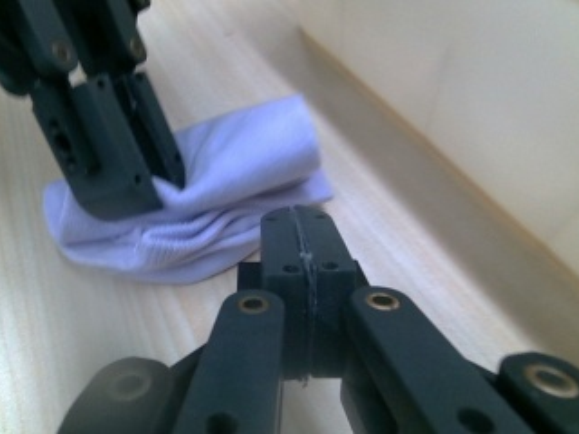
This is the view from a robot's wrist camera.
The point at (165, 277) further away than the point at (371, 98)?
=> no
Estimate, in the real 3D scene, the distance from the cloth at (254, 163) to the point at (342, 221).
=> 5.0 centimetres or so.
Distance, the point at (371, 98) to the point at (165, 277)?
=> About 11.9 centimetres, straight-line.
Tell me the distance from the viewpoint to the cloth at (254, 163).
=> Estimated at 11.1 centimetres.
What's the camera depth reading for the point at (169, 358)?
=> Around 12.1 centimetres.
